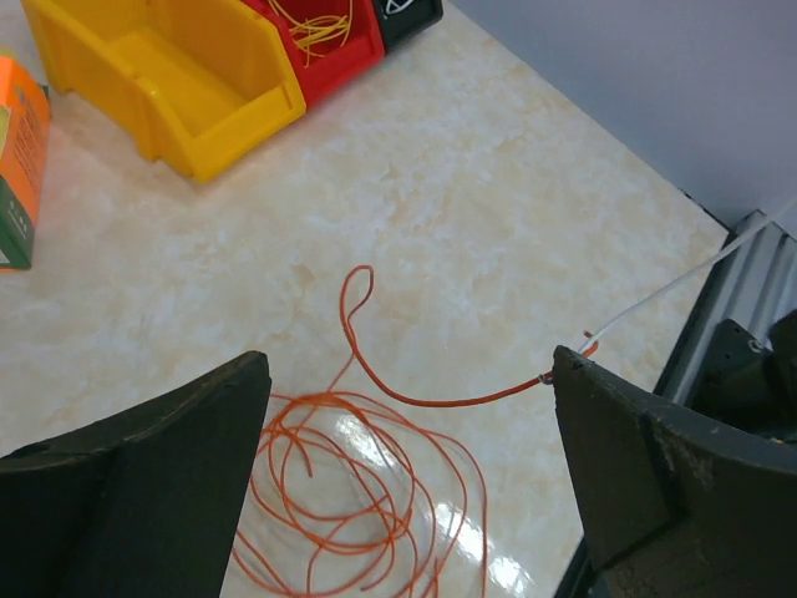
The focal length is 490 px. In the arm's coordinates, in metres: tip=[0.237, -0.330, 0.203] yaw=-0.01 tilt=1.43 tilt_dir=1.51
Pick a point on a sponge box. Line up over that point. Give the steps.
Sponge box: pixel (23, 100)
Spot straight below the gripper: (317, 480)
Offset right in the picture ≈ -0.216 m
Offset up in the picture ≈ 0.203 m
Picture right, in the arm's axes = (cos(yaw), sin(yaw)) = (cos(-0.01), sin(-0.01)) = (1.000, -0.010)
Picture up, in the arm's axes = (-sin(yaw), cos(yaw)) = (0.010, 1.000)
Move = offset right * picture right + offset up * picture up = -0.216 * (1.000, -0.010) + 0.203 * (0.010, 1.000) = (-0.214, 0.205) m
Target = tip + move = (0.237, -0.330) + (-0.214, 0.205) = (0.023, -0.125) m
Distance to move = sqrt((-0.214)^2 + 0.205^2) = 0.296 m
Lined up already (within 0.02 m)? 0.296 >= 0.02, so no
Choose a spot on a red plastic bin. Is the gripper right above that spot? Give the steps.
Red plastic bin: pixel (341, 62)
Spot straight below the gripper: (317, 480)
Offset right in the picture ≈ -0.020 m, ignoring height (the point only appears right of the landing spot because of the viewpoint)
Offset up in the picture ≈ 0.349 m
Picture right, in the arm's axes = (cos(yaw), sin(yaw)) = (cos(-0.01), sin(-0.01)) = (1.000, -0.010)
Picture up, in the arm's axes = (-sin(yaw), cos(yaw)) = (0.010, 1.000)
Move = offset right * picture right + offset up * picture up = -0.020 * (1.000, -0.010) + 0.349 * (0.010, 1.000) = (-0.017, 0.349) m
Target = tip + move = (0.237, -0.330) + (-0.017, 0.349) = (0.220, 0.019) m
Distance to move = sqrt((-0.017)^2 + 0.349^2) = 0.349 m
Lined up (within 0.02 m)? 0.349 >= 0.02, so no
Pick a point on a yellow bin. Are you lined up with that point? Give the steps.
Yellow bin: pixel (194, 75)
Spot straight below the gripper: (317, 480)
Offset right in the picture ≈ -0.143 m
Offset up in the picture ≈ 0.326 m
Picture right, in the arm's axes = (cos(yaw), sin(yaw)) = (cos(-0.01), sin(-0.01)) = (1.000, -0.010)
Picture up, in the arm's axes = (-sin(yaw), cos(yaw)) = (0.010, 1.000)
Move = offset right * picture right + offset up * picture up = -0.143 * (1.000, -0.010) + 0.326 * (0.010, 1.000) = (-0.140, 0.327) m
Target = tip + move = (0.237, -0.330) + (-0.140, 0.327) = (0.097, -0.003) m
Distance to move = sqrt((-0.140)^2 + 0.327^2) = 0.356 m
Lined up (within 0.02 m)? 0.356 >= 0.02, so no
